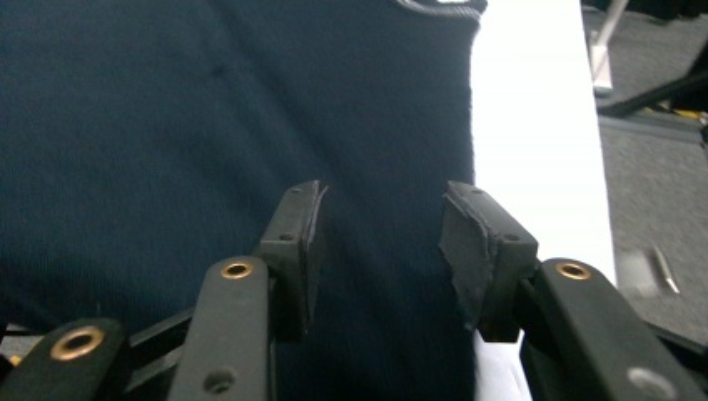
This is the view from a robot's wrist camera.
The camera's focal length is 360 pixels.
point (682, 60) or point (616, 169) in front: point (616, 169)
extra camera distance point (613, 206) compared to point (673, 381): 94.2 centimeters
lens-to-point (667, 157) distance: 109.2 centimeters
